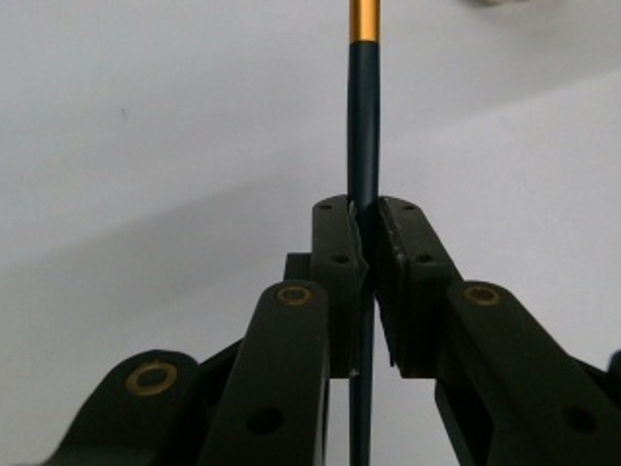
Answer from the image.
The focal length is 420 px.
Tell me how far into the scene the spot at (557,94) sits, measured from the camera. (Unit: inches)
That's 8.0 inches.
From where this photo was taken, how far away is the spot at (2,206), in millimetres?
About 139 millimetres from the camera.
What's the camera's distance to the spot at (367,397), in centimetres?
11.3 centimetres or so.
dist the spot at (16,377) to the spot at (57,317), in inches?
Looks like 0.8 inches.
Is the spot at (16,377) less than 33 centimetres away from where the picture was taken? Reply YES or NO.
YES.
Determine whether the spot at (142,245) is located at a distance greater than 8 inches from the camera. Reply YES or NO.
NO.
